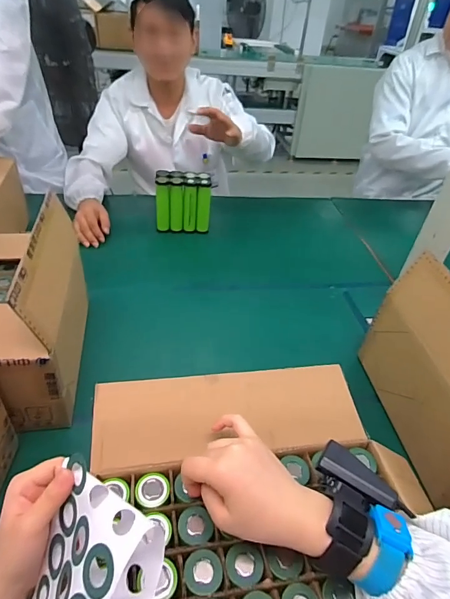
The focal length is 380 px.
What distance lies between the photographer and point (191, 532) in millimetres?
345

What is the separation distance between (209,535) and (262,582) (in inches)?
2.20

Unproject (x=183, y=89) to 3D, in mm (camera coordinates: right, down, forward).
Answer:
(-127, -642, 1174)

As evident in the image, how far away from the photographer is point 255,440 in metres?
0.348

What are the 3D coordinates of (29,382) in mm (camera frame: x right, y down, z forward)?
(-251, 106, 491)

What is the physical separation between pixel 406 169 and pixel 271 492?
46.58 inches

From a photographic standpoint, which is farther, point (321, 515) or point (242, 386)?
point (242, 386)

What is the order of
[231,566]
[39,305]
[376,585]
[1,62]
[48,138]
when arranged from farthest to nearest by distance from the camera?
[48,138]
[1,62]
[39,305]
[231,566]
[376,585]

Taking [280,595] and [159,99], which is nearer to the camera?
[280,595]

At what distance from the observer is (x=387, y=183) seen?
1.345 m

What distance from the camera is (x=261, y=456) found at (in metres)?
0.331

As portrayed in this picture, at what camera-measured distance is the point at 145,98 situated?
1.175 m

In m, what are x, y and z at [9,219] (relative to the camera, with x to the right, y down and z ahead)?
(-0.459, -0.170, 0.816)

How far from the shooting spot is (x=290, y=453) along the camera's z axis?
1.336ft

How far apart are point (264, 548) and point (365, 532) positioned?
0.308 feet

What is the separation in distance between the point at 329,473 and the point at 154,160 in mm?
1122

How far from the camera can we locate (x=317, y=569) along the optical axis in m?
0.328

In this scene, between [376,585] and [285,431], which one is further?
[285,431]

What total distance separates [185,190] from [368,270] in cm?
62.2

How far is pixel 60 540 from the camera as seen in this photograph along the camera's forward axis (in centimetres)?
31.3

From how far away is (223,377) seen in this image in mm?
443

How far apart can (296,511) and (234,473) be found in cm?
5.7

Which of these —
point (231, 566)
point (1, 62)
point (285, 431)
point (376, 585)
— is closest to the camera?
point (376, 585)
